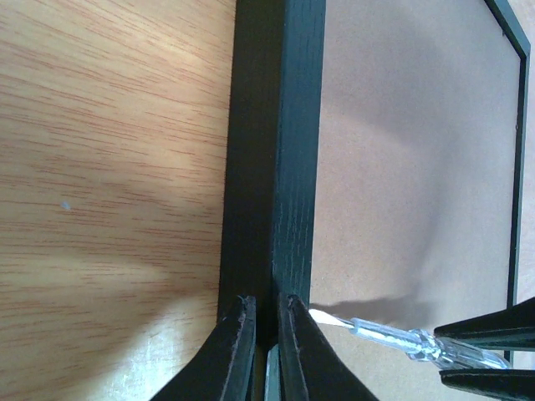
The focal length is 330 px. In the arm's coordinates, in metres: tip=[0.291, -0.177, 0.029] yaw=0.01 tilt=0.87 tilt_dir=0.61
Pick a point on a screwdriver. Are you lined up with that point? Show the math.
Screwdriver: at (446, 352)
Spot straight below the gripper: (267, 313)
Gap right in the image ≈ 0.090 m
Gap up in the image ≈ -0.034 m
Image right, in the arm's axes = (cos(yaw), sin(yaw)) = (cos(0.01), sin(0.01)) = (1.000, 0.010)
Image up, in the arm's axes = (-sin(yaw), cos(yaw)) = (-0.010, 1.000)
Move = gap right * image right + gap up * image up = 0.090 * (1.000, 0.010) + (-0.034) * (-0.010, 1.000) = (0.090, -0.033) m
Target = tip + move = (0.291, -0.177) + (0.090, -0.033) = (0.381, -0.210) m
Distance to move = sqrt(0.090^2 + (-0.033)^2) = 0.096 m
Lined up (within 0.02 m)? 0.096 >= 0.02, so no
